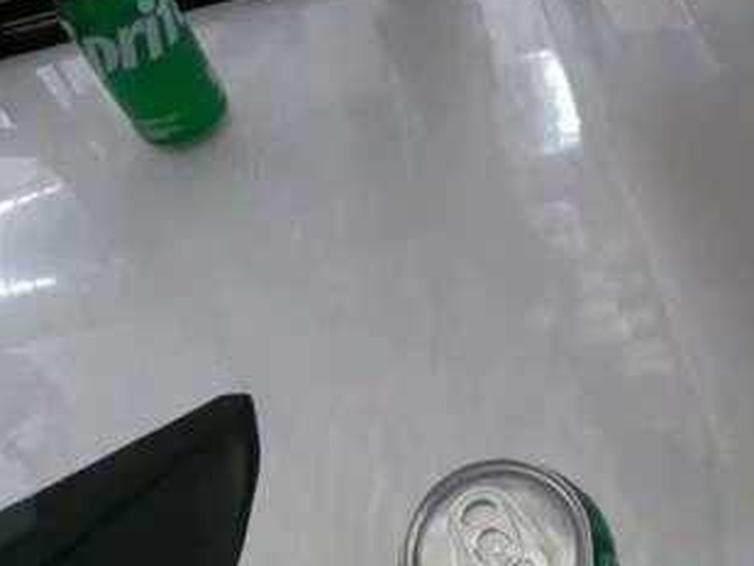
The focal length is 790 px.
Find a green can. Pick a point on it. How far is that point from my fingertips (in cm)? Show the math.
Where the fingertips would meet: pixel (538, 442), depth ≈ 10.9 cm
Green can: pixel (115, 6), depth ≈ 45.9 cm
Forward = object depth - fingertip depth = 45.9 - 10.9 = 35.0 cm
Right of the fingertips ≈ -21.3 cm
Down from the fingertips ≈ -19.5 cm
Distance = √(forward² + right² + down²) = √(35.0² + (-21.3)² + (-19.5)²) = 45.4 cm
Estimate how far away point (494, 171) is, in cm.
48.0
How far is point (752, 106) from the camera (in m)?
0.473
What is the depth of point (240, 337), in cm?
44.2
